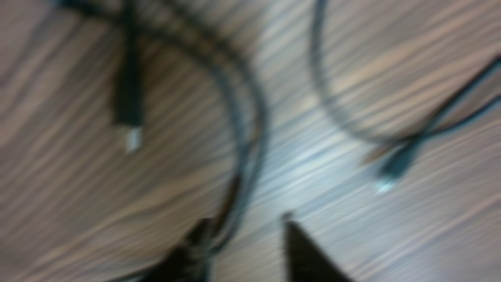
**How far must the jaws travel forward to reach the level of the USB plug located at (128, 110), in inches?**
2.4 in

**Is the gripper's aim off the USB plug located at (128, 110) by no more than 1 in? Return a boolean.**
false

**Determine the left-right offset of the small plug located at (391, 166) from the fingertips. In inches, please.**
right by 3.8 in

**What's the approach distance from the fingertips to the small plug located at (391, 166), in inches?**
3.0 in

